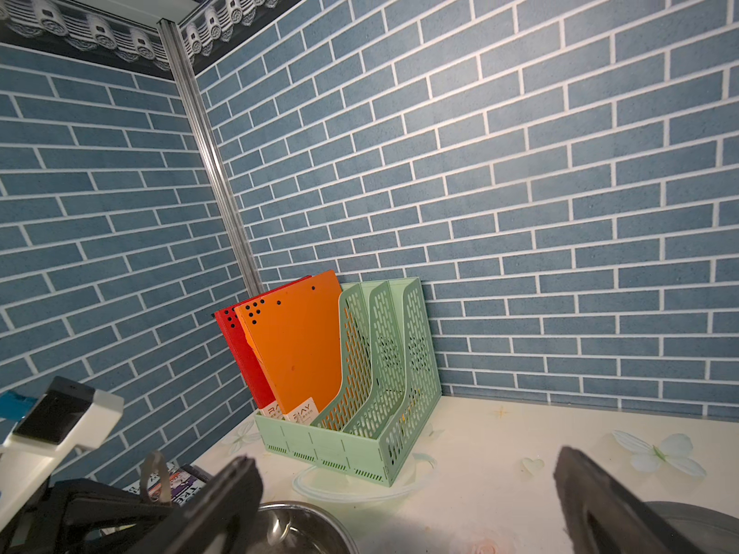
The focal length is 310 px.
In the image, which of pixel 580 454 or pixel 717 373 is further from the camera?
pixel 717 373

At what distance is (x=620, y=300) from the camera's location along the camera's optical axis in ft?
1.620

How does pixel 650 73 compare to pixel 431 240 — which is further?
pixel 431 240

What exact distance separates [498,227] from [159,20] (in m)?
0.916

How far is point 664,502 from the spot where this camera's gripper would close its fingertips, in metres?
0.528

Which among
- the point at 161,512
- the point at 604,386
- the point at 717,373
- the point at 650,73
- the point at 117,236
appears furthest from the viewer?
the point at 117,236

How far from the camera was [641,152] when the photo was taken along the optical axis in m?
0.429

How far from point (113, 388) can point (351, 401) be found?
50.6 centimetres

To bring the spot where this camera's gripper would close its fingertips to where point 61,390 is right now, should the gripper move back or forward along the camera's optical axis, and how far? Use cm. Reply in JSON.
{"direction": "forward", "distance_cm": 14.4}

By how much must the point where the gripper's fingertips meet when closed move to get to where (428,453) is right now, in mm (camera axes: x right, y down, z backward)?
(105, 260, -481)

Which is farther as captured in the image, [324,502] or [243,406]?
[243,406]

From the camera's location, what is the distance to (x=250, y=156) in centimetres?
86.2

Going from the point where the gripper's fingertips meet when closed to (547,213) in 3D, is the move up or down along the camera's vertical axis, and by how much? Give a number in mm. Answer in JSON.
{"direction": "up", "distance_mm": 156}

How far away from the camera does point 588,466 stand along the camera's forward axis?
2.94 inches

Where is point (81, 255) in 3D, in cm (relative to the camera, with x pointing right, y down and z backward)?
(-57.6, -3.8, -69.1)

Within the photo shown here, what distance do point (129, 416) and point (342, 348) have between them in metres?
0.487

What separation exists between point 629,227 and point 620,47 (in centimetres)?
24.1

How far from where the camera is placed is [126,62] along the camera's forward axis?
2.551 ft

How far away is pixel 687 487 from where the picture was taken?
38.5cm

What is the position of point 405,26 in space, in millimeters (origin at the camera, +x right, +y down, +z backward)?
(67, -413, -561)

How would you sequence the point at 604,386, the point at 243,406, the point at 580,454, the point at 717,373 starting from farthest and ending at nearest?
the point at 243,406 > the point at 604,386 > the point at 717,373 > the point at 580,454

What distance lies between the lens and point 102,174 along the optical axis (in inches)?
28.73

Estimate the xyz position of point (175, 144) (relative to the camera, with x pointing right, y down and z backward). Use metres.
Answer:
(-0.481, -0.310, -0.847)

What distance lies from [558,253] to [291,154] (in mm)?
630

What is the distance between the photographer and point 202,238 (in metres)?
0.876

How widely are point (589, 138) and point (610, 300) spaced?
25.5 cm

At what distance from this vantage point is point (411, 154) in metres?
0.621
